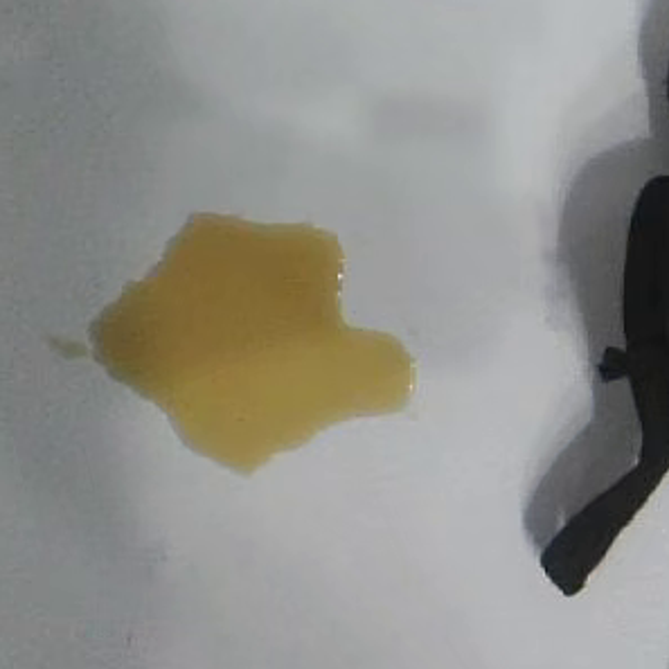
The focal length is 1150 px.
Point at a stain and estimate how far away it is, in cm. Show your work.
Location: (235, 336)
Endpoints: (165, 251), (343, 421)
Size in the image = sqrt((343 - 165)^2 + (421 - 251)^2) = 246 px
Physical size: about 5.9 cm
Distance from the camera = focal length * physical size / size in the image = 1150 * 5.9 / 246 = 27.6 cm
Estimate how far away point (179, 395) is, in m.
0.281
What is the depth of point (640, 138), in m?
0.244
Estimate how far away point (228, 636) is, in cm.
28.2
